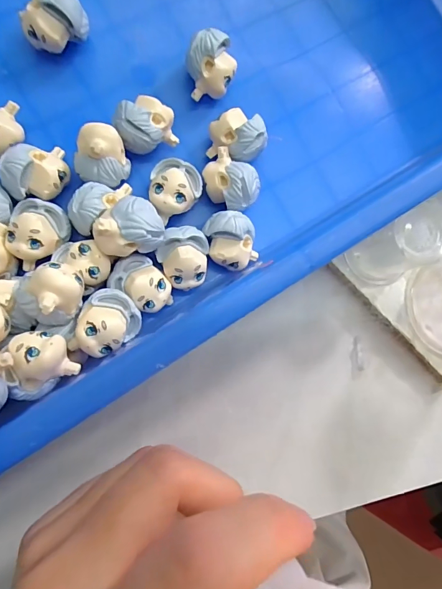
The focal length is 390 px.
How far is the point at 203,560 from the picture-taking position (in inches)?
3.27

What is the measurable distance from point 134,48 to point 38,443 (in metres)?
0.185

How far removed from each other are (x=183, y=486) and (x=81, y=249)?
0.102 metres

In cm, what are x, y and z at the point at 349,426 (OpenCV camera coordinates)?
(6.8, 7.0, 20.6)

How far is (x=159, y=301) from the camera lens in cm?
17.2

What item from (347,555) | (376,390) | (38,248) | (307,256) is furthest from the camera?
(347,555)

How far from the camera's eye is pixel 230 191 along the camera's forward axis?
0.179 metres

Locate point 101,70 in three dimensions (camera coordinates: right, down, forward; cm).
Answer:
(-5.9, -11.0, 19.2)

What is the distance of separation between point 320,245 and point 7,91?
0.532 feet

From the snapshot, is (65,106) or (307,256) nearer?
(307,256)

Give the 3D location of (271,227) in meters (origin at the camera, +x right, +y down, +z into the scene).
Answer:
(0.026, -0.035, 0.201)

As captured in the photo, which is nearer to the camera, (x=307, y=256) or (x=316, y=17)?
(x=307, y=256)

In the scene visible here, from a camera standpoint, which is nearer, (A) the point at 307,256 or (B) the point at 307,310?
(A) the point at 307,256

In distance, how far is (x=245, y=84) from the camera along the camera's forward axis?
7.98 inches

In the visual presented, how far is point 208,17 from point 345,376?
7.90 inches

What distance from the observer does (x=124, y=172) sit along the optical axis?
0.580 feet

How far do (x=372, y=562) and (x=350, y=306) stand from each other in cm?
55.3

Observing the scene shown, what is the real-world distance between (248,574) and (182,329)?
0.241ft

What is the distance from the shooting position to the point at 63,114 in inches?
7.41

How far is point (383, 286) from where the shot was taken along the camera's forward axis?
20.4 cm

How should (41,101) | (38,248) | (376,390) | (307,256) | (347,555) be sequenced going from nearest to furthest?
(307,256), (38,248), (41,101), (376,390), (347,555)

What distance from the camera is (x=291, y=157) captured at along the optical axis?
20.6 cm

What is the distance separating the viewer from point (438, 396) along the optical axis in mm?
215
